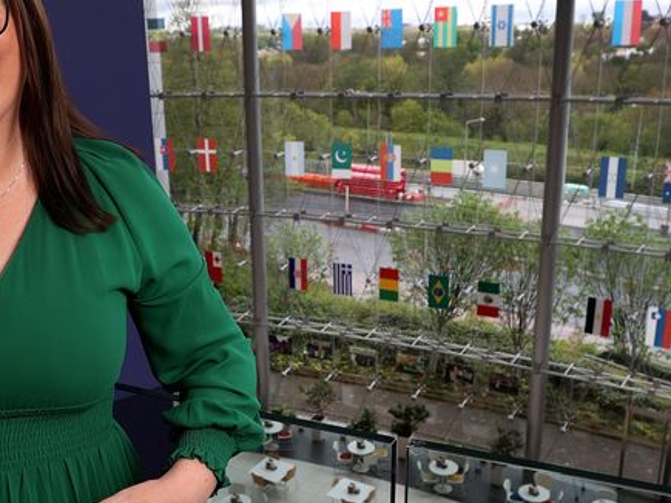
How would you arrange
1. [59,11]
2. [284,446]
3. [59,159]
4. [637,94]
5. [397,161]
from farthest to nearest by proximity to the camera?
[397,161] > [637,94] > [59,11] > [284,446] > [59,159]

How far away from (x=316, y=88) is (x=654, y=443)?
12.7 feet

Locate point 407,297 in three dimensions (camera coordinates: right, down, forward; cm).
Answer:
(62, 39, 690)

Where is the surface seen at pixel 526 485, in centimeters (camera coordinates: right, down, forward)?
(64, 78, 268)

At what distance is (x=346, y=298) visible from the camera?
23.6ft

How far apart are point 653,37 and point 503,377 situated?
283cm

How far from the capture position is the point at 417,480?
7.55 ft

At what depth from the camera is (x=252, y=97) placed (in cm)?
697

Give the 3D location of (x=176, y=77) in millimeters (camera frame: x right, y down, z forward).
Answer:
(-1419, -1553, 7306)

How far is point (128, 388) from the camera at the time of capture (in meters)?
1.11

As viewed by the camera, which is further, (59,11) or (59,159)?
(59,11)

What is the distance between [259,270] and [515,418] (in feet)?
8.55

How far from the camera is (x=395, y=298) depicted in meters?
6.93

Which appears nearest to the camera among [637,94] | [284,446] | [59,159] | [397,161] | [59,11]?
[59,159]

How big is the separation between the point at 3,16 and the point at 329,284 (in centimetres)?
655

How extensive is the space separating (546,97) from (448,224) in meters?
1.28

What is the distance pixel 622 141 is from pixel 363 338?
2.81 m

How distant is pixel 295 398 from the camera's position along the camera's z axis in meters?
7.58

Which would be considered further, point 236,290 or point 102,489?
point 236,290

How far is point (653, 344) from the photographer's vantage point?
5923 mm

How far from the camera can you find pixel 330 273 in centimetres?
717

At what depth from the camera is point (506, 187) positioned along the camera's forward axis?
6135 mm
